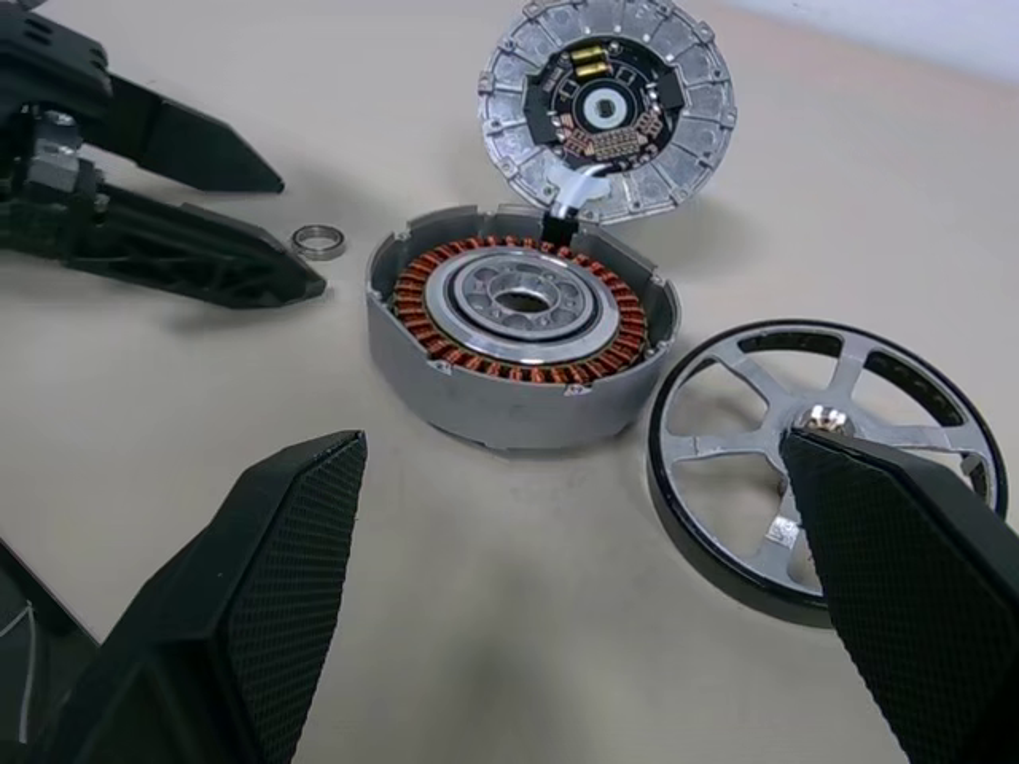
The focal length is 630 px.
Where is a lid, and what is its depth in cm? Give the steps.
Location: (607, 107)
Opposite edges: (480, 111), (736, 111)
Size in pixels = 736 - 480 = 256 px
Physical size ~ 9.0 cm
Distance from the camera = focal length * physical size / size in pixels = 630 * 9.0 / 256 = 22.1 cm
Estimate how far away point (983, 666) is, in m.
0.061
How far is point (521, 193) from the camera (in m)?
0.221
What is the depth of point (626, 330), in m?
0.189
